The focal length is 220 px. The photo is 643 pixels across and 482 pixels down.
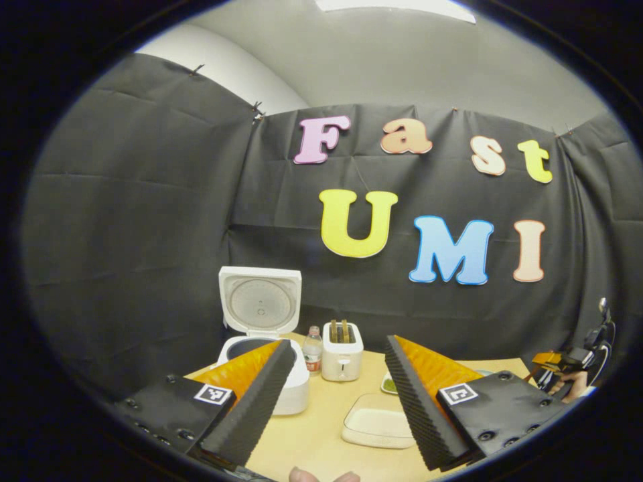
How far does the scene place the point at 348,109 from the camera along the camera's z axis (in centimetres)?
104.0

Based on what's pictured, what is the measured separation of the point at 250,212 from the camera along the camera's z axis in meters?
1.16

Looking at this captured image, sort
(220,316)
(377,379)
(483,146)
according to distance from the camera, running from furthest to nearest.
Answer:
(220,316) > (483,146) > (377,379)

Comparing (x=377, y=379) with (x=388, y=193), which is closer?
(x=377, y=379)

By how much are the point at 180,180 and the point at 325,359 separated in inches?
42.17

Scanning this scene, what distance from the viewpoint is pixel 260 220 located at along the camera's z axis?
113.8 centimetres

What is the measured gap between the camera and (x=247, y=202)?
117.7cm

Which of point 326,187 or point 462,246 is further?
point 326,187

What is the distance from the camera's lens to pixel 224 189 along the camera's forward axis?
1.12 metres

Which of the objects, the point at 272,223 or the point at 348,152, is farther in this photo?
the point at 272,223

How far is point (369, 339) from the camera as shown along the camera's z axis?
93.7 cm

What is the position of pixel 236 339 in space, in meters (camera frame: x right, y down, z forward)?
(-0.303, 0.383, 0.627)

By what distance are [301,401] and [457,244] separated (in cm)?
88.9

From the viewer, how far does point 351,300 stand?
0.97 meters

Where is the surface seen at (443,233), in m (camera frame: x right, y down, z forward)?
(0.526, -0.040, 0.816)

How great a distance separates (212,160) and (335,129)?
2.331 feet

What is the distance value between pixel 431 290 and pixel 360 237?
42.7cm

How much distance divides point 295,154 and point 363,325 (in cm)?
109.2

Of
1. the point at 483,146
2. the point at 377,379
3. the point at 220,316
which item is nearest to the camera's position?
the point at 377,379

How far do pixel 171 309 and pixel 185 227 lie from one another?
451 millimetres

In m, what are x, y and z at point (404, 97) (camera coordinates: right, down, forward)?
(1.078, -2.242, 2.126)

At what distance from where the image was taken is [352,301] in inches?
38.18

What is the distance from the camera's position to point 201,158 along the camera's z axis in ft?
3.03
